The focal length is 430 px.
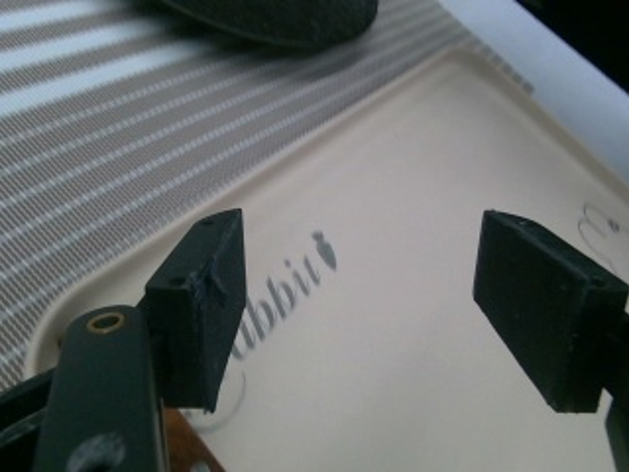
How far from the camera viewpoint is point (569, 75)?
17.07 inches

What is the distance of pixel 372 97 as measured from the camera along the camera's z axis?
0.865 feet

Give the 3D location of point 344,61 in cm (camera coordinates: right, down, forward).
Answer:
(2.1, -12.1, 29.6)

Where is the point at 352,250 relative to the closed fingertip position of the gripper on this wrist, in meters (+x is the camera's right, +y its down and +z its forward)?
(0.008, 0.005, 0.100)

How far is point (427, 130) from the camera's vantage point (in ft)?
0.945

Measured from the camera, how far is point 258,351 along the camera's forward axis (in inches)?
6.62

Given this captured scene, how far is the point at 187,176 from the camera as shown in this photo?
7.84 inches

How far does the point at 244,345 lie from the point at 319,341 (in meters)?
0.032

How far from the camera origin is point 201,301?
7.3cm

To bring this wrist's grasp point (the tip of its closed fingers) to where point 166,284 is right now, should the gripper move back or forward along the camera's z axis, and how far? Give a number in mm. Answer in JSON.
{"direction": "back", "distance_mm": 41}

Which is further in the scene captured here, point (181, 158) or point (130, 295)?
point (181, 158)

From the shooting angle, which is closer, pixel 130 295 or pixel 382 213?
pixel 130 295

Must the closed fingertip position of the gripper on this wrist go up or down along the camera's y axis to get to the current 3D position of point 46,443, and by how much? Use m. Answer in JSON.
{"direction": "down", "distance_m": 0.022}

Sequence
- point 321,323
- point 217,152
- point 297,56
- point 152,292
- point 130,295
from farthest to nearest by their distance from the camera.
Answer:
1. point 297,56
2. point 217,152
3. point 321,323
4. point 130,295
5. point 152,292

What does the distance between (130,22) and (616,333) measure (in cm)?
26.0

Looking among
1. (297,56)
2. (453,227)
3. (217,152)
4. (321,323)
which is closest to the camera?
(321,323)

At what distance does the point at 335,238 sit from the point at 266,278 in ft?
0.144

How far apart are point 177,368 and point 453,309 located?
173 mm

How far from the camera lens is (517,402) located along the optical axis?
0.204 m

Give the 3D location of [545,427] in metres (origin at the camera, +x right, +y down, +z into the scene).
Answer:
(0.111, 0.092, 0.203)

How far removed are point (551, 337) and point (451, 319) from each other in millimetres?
140

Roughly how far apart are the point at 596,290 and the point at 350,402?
0.122 m

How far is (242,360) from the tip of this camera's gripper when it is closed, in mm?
79

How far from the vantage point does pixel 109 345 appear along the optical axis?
6.4 cm

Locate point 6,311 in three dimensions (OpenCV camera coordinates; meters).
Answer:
(-0.104, 0.026, 0.144)

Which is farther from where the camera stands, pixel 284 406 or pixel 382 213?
pixel 382 213

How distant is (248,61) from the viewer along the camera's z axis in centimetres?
25.6
